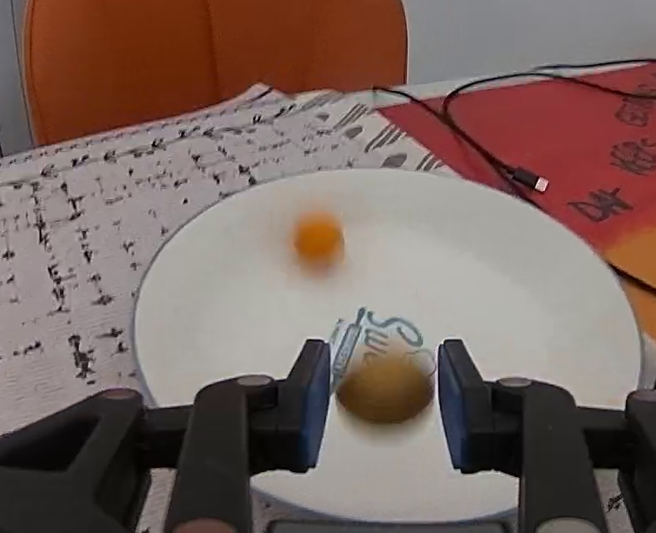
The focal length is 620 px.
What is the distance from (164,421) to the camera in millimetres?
98

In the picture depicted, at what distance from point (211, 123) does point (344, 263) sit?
0.195 m

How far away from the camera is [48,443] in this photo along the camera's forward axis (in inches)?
3.35

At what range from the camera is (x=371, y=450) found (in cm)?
22.5

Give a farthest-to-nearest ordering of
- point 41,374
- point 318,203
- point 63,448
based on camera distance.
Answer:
point 318,203 → point 41,374 → point 63,448

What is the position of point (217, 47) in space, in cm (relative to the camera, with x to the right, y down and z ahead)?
(-13.7, -26.1, 71.1)

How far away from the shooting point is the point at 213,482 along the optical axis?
7.4cm

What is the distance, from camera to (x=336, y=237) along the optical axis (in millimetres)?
303

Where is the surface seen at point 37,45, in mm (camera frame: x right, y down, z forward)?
(-285, -204, 526)

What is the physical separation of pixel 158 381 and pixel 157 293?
0.161 ft

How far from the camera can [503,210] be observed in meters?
0.303

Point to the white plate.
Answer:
(560,284)

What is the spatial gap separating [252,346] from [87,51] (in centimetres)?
44.6

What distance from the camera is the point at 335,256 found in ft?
0.999

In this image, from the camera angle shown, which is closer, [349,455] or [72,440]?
[72,440]

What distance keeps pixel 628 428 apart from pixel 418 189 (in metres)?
0.239

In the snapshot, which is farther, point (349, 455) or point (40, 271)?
point (40, 271)

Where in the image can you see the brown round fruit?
(382, 392)

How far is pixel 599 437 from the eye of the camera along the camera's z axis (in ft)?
0.297
